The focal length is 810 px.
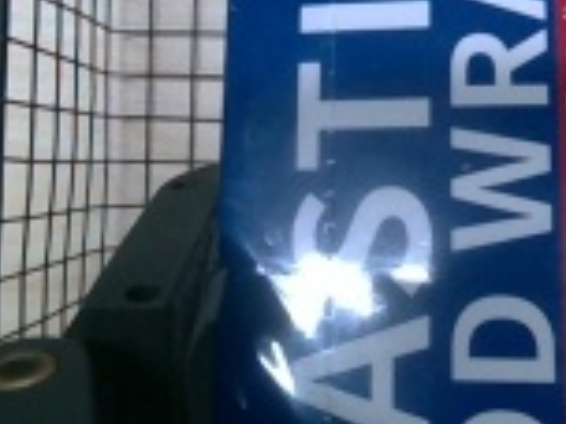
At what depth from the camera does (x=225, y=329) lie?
85 mm

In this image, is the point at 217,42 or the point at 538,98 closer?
the point at 538,98

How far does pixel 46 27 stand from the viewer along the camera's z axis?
0.816ft

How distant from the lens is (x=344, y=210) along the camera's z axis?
0.082 m

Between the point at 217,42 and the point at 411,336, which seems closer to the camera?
the point at 411,336

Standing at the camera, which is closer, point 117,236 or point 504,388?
point 504,388

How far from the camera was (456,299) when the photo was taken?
0.079 m

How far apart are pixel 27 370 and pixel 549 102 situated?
5.4 centimetres

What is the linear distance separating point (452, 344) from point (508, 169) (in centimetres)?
1.8

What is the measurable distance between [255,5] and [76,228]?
0.179 m

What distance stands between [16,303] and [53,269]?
0.014 metres

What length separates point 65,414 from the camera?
0.213 feet

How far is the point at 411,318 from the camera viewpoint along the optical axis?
0.080m

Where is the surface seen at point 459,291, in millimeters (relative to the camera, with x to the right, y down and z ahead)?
(17, 8, 79)

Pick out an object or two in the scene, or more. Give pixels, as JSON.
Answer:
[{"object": "black wire basket", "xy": [72, 42]}]

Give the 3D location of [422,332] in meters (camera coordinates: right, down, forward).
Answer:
(0.014, 0.012, 0.079)

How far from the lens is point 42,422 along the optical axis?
0.211ft

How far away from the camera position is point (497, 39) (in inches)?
3.13
